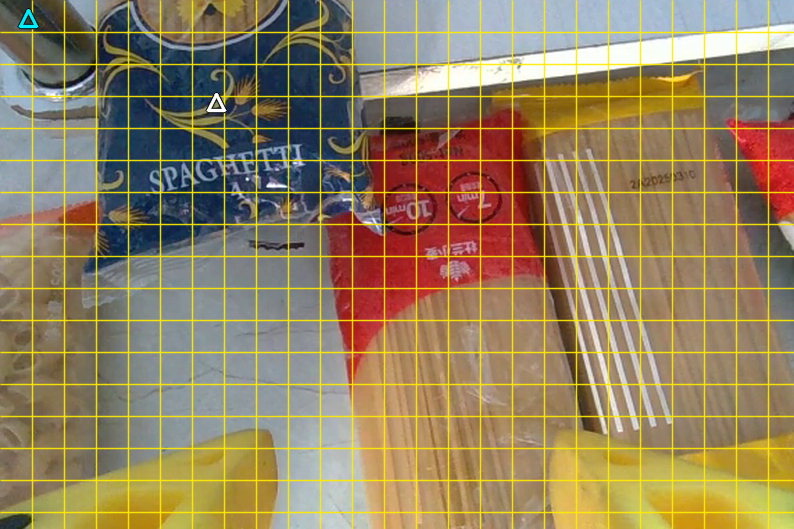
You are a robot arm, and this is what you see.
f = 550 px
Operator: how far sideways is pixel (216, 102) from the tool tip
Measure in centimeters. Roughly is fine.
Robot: 5 cm left.
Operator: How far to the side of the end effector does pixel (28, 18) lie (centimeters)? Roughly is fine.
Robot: 11 cm left.
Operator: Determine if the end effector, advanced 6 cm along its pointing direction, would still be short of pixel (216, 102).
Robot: Yep.
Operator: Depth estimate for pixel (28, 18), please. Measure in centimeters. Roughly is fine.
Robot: 15 cm.
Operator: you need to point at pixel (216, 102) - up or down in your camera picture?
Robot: Up.
